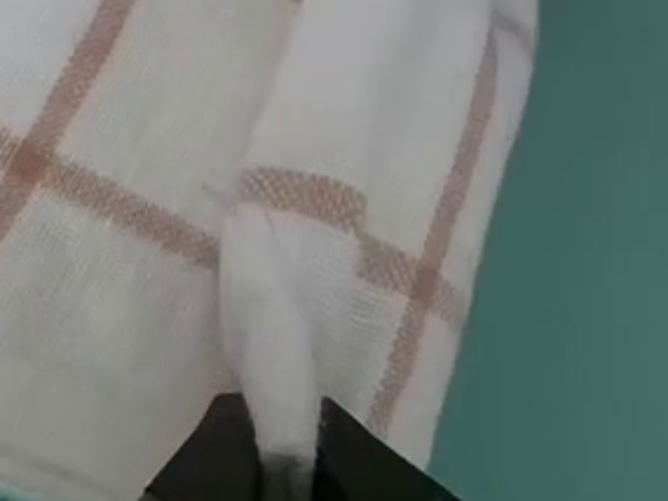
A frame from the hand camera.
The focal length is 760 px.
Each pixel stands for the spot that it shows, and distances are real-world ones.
The direct distance between point <530, 300> and point <139, 221> works out to 9.2 cm.
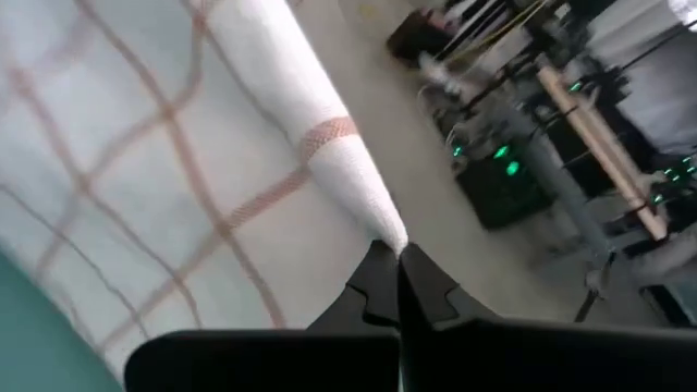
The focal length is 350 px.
The direct distance between point <619, 73> and point <60, 367> works out to 377.5 cm.
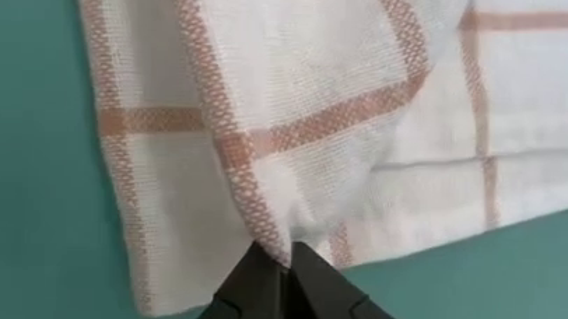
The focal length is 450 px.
The direct distance between point <467, 197> and point <67, 316> works out to 14.3 cm.
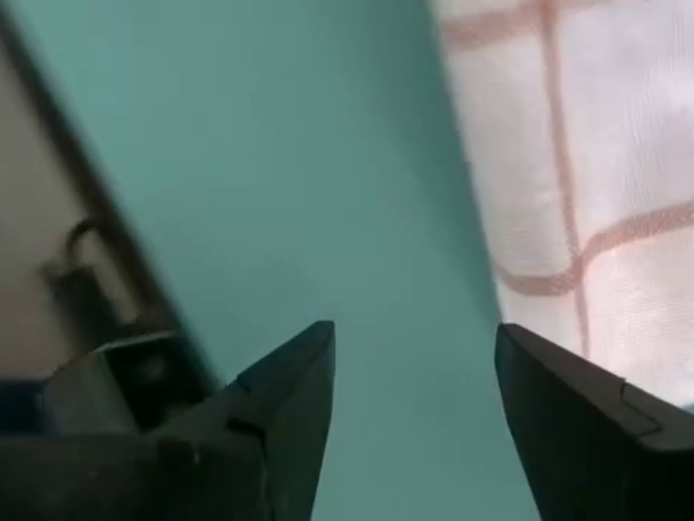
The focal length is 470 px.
The direct distance between point <589, 433> and point <113, 159> works out to 23.3 cm.
